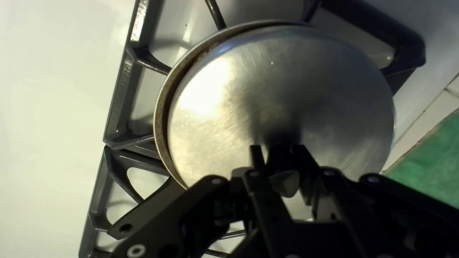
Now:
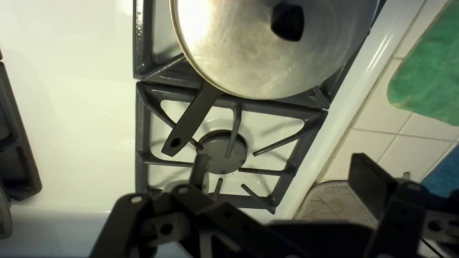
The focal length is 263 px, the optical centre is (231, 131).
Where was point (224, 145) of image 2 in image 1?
hidden
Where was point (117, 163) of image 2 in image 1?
[65, 220]
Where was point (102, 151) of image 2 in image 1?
[49, 205]
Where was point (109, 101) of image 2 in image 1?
[71, 157]
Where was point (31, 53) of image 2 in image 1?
out of view
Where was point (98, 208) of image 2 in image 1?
out of view
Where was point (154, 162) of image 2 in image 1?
[106, 231]
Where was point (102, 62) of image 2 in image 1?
[72, 118]
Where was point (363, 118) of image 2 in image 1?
hidden
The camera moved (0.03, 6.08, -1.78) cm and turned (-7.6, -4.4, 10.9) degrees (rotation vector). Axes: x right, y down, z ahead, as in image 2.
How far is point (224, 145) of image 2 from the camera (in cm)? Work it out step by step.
Same point in image 1: hidden, so can't triangulate
Estimated depth ≈ 39.8 cm
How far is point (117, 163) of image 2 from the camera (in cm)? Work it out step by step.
Same point in image 1: (65, 220)
Lens distortion: small
With the camera's turn undone = (65, 220) rotated by (7.6, 4.4, -10.9) degrees = (113, 205)
Disparity in y = 205 − 163 = 42 px
Pixels from centre = 205 − 131 = 74 px
Depth = (focal length × move down − pixels from centre × move ahead) / disparity = (263 × 6.08 − 74 × (-1.78)) / 42 = (1599.04 − (-131.72)) / 42 = 1730.76 / 42 = 41.2 cm
